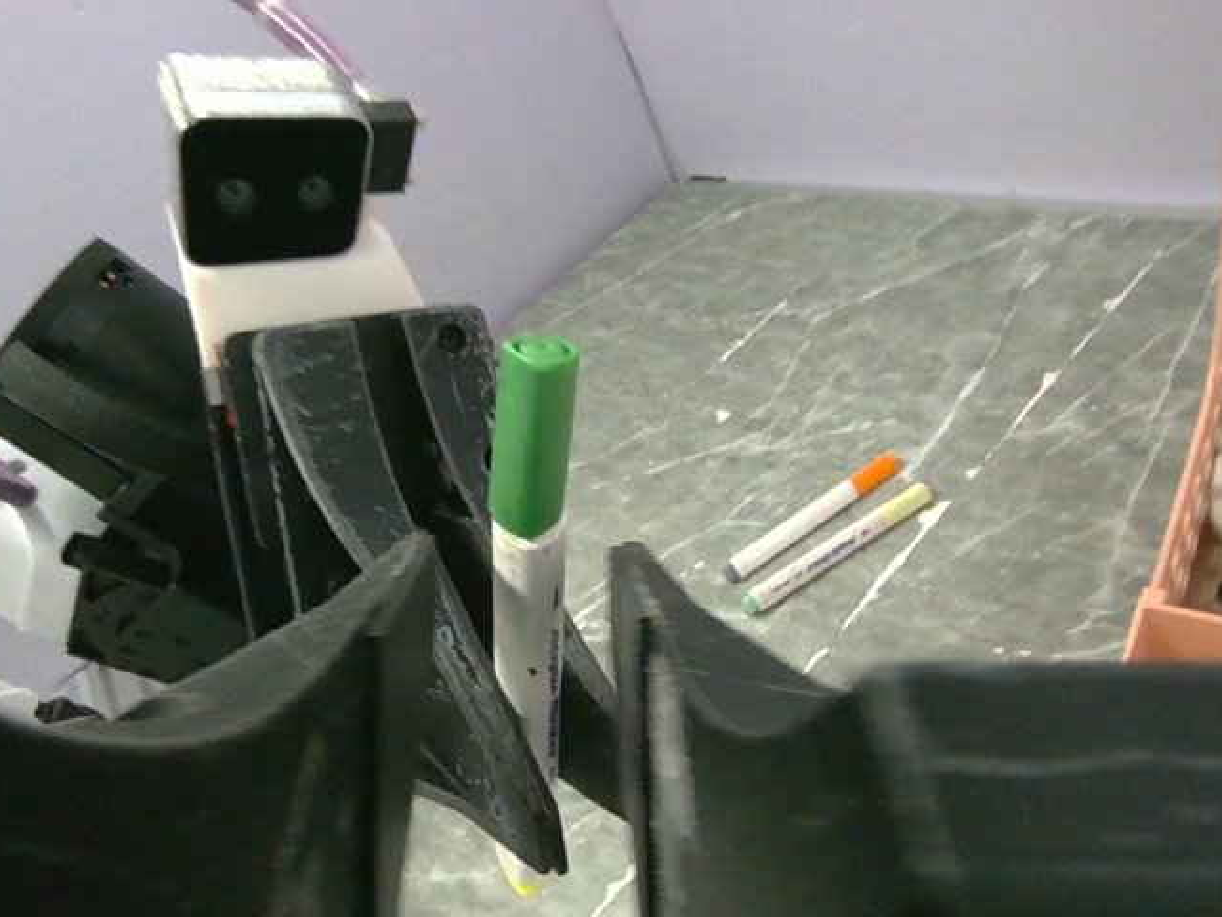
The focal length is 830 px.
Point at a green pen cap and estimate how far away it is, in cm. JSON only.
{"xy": [539, 362], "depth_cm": 11.8}
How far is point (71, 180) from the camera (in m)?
0.626
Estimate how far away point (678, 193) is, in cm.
90.3
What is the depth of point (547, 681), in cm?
15.2
